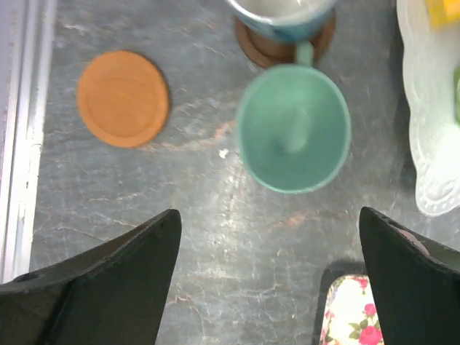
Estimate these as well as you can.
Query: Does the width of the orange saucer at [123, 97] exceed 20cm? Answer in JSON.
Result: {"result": false}
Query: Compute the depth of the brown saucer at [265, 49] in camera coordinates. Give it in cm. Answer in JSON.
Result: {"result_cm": 28.3}
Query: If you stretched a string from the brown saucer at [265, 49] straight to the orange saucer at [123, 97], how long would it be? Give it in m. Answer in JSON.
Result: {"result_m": 0.141}
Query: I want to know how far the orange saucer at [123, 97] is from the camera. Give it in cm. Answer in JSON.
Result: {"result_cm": 29.7}
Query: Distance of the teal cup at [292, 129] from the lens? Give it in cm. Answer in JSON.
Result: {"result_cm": 29.9}
